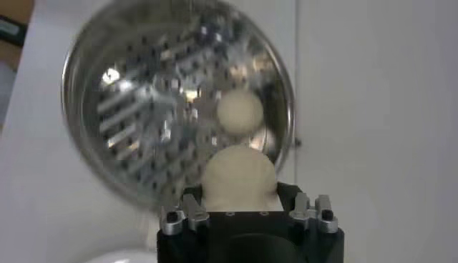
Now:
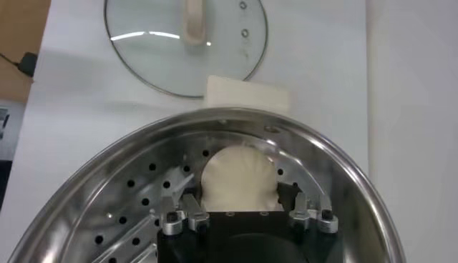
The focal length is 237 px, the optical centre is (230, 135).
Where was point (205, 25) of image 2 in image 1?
out of view
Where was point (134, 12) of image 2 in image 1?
out of view
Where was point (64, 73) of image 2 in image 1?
out of view
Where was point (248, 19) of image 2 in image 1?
out of view
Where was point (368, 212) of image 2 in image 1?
[274, 68]
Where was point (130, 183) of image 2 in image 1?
[130, 46]
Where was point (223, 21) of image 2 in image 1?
out of view
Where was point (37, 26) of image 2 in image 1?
out of view
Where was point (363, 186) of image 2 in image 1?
[271, 52]
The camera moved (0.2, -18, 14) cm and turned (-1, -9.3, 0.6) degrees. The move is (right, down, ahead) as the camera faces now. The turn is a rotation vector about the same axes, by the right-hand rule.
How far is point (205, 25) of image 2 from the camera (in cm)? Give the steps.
Match in image 1: out of view, so can't triangulate
Depth by eye: about 41.3 cm
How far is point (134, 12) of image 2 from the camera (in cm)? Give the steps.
Match in image 1: out of view, so can't triangulate
Depth by eye: about 39.9 cm
